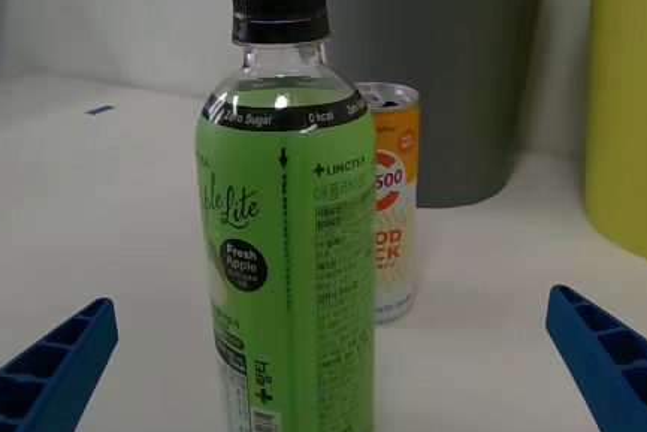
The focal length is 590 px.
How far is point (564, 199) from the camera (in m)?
0.49
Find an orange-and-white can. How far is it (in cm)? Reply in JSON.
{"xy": [387, 198], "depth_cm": 31.5}
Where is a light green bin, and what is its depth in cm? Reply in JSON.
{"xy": [644, 78], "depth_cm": 36.4}
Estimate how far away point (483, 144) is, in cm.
46.9
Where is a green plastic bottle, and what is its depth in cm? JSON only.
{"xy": [289, 257], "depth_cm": 18.8}
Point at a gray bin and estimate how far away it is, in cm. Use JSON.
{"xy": [434, 48], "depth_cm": 42.7}
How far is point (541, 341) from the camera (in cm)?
32.8
